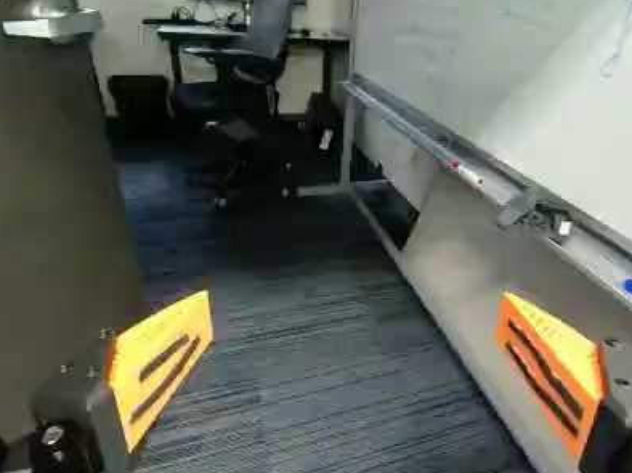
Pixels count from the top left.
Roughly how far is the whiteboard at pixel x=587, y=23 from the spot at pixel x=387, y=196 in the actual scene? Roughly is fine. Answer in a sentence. The distance of the whiteboard at pixel x=587, y=23 from the spot at pixel x=387, y=196 is about 62 inches.
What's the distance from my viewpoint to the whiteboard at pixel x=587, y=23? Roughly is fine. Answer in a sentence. The range from the camera to the whiteboard at pixel x=587, y=23 is 25 inches.
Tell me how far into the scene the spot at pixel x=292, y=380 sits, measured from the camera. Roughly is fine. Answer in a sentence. The depth of the spot at pixel x=292, y=380 is 49 inches.
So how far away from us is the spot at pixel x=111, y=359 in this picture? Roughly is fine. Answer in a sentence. The camera is separated from the spot at pixel x=111, y=359 by 5 inches.
